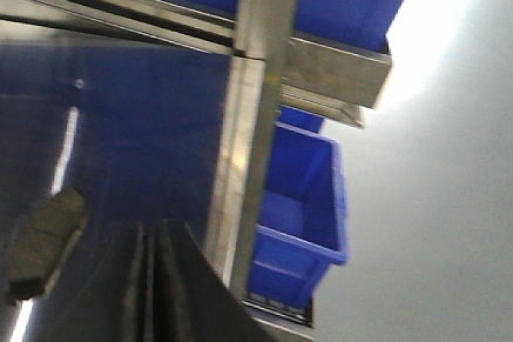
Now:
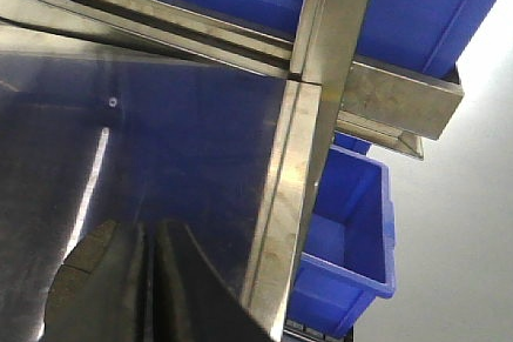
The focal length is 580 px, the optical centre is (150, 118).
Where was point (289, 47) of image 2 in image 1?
[232, 26]
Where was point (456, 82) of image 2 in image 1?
[386, 53]
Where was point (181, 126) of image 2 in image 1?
[133, 101]
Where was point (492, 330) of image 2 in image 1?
[440, 291]
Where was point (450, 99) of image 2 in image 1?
[382, 69]
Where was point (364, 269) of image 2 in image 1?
[319, 239]
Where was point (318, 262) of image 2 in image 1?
[277, 235]
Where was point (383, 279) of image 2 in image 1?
[336, 247]
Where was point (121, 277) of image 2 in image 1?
on the gripper
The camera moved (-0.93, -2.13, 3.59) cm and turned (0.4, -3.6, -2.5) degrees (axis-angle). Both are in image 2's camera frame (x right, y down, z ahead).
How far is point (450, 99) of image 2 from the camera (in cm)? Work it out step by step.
Same point in image 1: (382, 69)
Lens distortion: small
Corrected for the turn = (382, 69) rotated by (-0.4, 3.6, 2.5) degrees = (427, 83)
Shift in x = 427 - 450 = -23 px
Pixels from centre = 427 - 150 = 277 px
Depth = (focal length × move right - pixels from centre × move ahead) / shift = (580 × (-0.93) - 277 × 3.59) / (-23) = (-539.4 - 994.43) / (-23) = -1533.83 / (-23) = 66.7 cm
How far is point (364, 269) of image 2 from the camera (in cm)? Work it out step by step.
Same point in image 1: (319, 239)
Lens distortion: small
Corrected for the turn = (319, 239) rotated by (-0.4, 3.6, 2.5) degrees = (354, 254)
Shift in y = 254 - 269 = -15 px
Pixels from centre = 254 - 118 = 136 px
Depth = (focal length × move down - pixels from centre × move ahead) / shift = (580 × (-2.13) - 136 × 3.59) / (-15) = (-1235.4 - 488.24) / (-15) = -1723.64 / (-15) = 114.9 cm
